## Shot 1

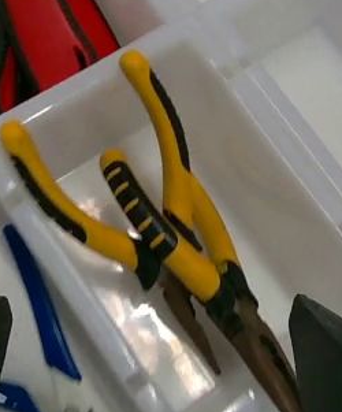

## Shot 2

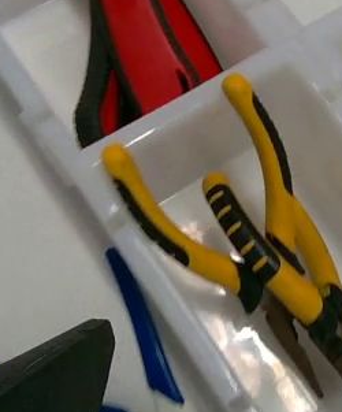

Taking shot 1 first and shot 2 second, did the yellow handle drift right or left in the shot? right
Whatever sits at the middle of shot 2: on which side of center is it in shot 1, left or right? left
